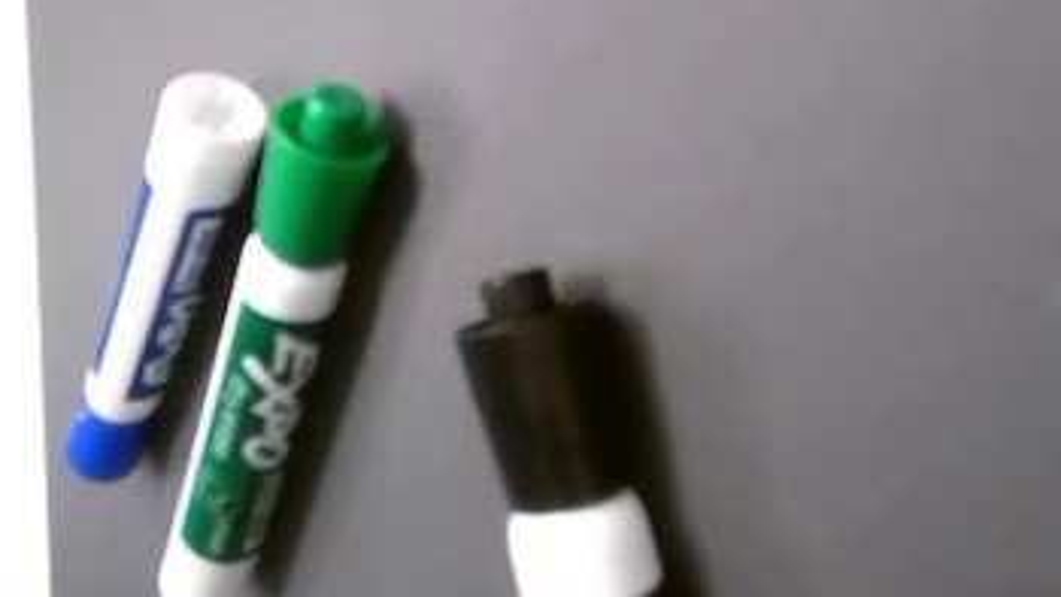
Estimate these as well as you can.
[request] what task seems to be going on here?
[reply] maybe picking up or sorting markers
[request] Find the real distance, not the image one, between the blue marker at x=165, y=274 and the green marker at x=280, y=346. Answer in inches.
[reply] 1.7 in
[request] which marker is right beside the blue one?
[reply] the green marker is right next to the blue one.
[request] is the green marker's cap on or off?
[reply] on
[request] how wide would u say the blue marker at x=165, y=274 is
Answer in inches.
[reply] 0.7 in
